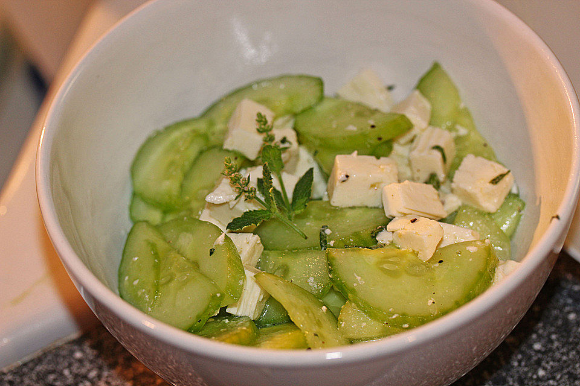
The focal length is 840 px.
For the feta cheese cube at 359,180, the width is 2 centimetres.
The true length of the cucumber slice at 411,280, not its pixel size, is 4 centimetres.
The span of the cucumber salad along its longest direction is 12 centimetres.
